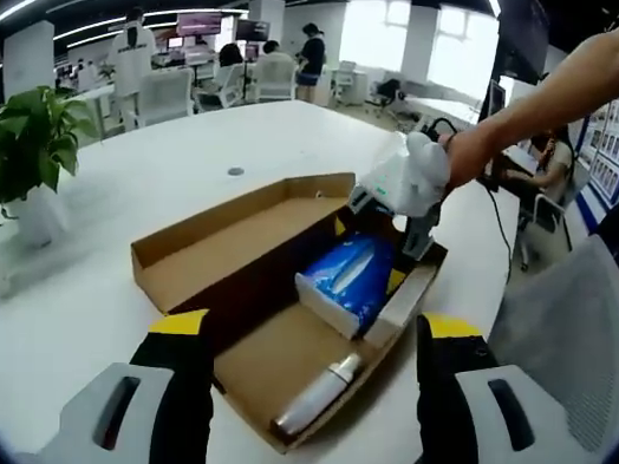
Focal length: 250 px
Question: What's the z-distance of the spot at (x=303, y=8) from the camera?
Answer: 4.60 metres

Question: What depth does the camera see the spot at (x=301, y=318) at?
Answer: 0.30 metres

Question: how about the spot at (x=434, y=66), is it farther than 7 metres from the camera
(yes/no)
Answer: no

Question: Which is the more distant of the spot at (x=238, y=168) and the spot at (x=337, y=21)?
Answer: the spot at (x=337, y=21)

Question: Along the viewing direction, how far away is the spot at (x=390, y=90)?
Answer: 3.99 metres

Question: Range to the spot at (x=193, y=260)?
Answer: 0.29 metres

